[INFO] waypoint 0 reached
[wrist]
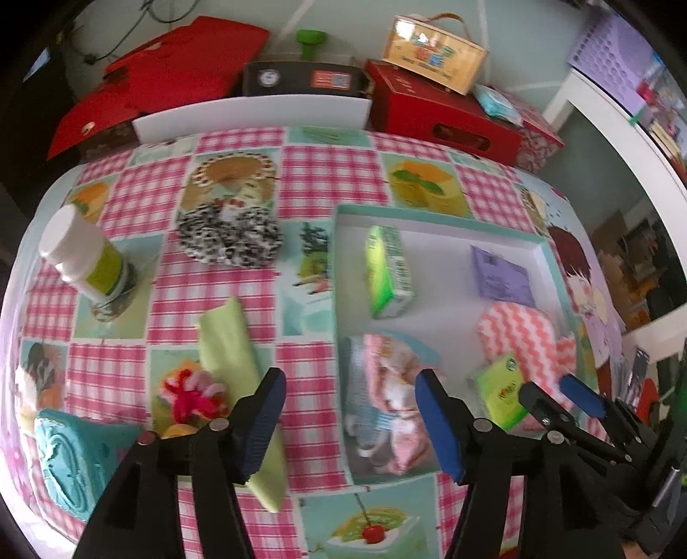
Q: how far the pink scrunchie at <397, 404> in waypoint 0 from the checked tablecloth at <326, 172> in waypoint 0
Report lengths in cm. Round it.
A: Roughly 25cm
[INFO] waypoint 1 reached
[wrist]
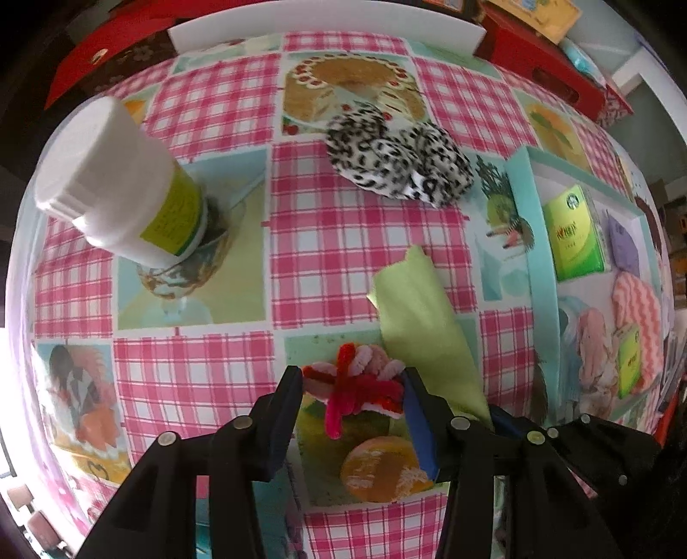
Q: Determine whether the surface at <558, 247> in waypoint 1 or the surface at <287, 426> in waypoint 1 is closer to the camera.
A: The surface at <287, 426> in waypoint 1
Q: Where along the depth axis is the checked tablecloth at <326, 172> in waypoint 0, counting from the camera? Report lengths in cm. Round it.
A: Roughly 28cm
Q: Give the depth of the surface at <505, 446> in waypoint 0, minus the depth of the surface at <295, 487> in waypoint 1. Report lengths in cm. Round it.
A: -6cm
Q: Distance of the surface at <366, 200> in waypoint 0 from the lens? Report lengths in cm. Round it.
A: Roughly 27cm
